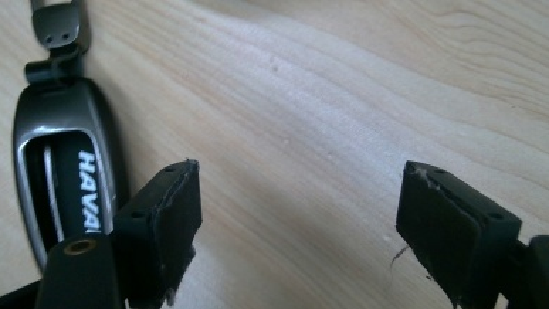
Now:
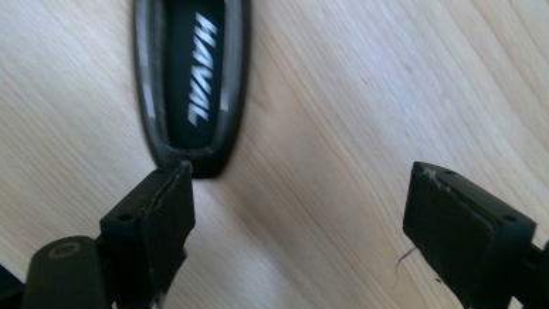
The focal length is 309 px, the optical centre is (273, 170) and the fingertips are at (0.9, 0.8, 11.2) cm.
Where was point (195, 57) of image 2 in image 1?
[83, 188]
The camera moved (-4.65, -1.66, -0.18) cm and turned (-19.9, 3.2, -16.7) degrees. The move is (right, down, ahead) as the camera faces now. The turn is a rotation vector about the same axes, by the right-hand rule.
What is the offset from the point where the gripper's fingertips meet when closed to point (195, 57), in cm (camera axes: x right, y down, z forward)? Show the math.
In image 1: (83, 188)
Lens distortion: small
Without the rotation = (83, 188) rotated by (19.9, -3.2, 16.7) degrees = (62, 12)
Disparity in x = 62 - 195 = -133 px
Pixels from centre = 62 - 273 = -211 px
Depth = (focal length * move right - pixels from centre * move ahead) / disparity = (309 * (-4.65) - (-211) * (-0.18)) / (-133) = (-1436.85 - 37.98) / (-133) = -1474.83 / (-133) = 11.1 cm
Right of the camera = (x - centre x) * depth / focal length = (195 - 273) * 11.1 / 309 = -2.8 cm
Down from the camera = (y - centre y) * depth / focal length = (57 - 170) * 11.1 / 309 = -4.1 cm
Offset = (right, down, depth) - fingertips = (-2.8, -4.1, 11.1) - (0.9, 0.8, 11.2) = (-3.7, -4.9, -0.1) cm
Between the fingers? no
